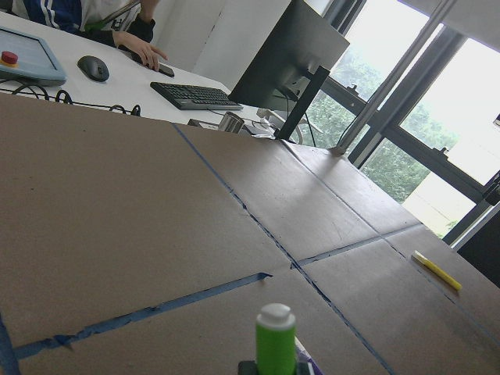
Operator: If the camera image is displayed rotated a half-turn, which side, left or right, would the monitor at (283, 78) be on relative to the mouse?
Robot: left
Operator: Which way should I push the monitor to get it closer to the mouse: left or right, from the camera's view?
Robot: left
